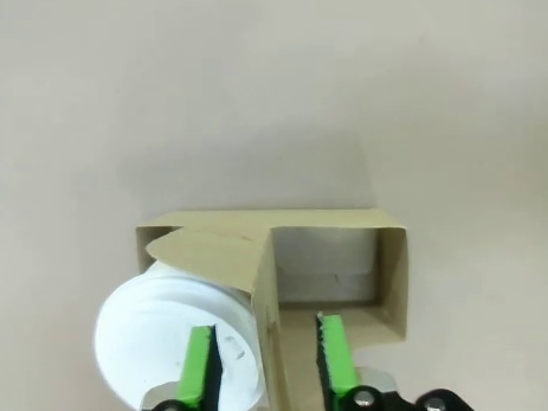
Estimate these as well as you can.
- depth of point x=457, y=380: 37.6 centimetres
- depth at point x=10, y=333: 36.9 centimetres
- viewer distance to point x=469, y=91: 35.0 centimetres
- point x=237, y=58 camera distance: 34.7 centimetres
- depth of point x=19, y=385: 37.4 centimetres
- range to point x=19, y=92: 34.8 centimetres
